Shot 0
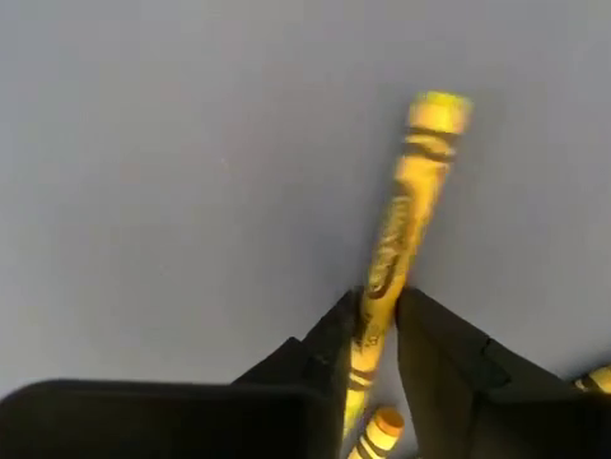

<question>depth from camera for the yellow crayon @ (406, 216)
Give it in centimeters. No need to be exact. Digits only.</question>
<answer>9</answer>
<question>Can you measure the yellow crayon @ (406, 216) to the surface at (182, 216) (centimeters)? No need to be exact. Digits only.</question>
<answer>5</answer>
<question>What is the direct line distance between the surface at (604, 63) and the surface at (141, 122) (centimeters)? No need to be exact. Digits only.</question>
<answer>10</answer>
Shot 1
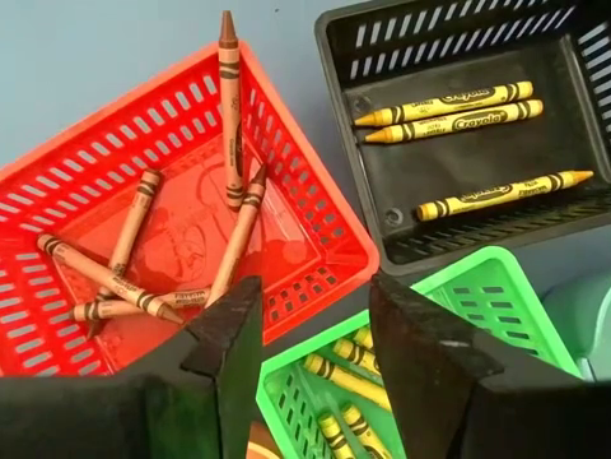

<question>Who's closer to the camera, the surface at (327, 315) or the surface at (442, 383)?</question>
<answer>surface at (442, 383)</answer>
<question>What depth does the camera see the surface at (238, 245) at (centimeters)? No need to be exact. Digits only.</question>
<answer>20</answer>
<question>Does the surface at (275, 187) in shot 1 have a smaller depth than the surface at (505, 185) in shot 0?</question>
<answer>No.</answer>
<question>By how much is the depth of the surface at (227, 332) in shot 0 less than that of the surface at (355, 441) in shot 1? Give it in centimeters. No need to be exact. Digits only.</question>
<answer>10</answer>
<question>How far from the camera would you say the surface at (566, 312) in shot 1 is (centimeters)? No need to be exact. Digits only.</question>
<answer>18</answer>
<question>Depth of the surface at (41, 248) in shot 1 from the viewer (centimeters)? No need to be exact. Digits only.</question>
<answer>20</answer>
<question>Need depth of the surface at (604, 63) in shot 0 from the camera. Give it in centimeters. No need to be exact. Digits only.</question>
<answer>8</answer>
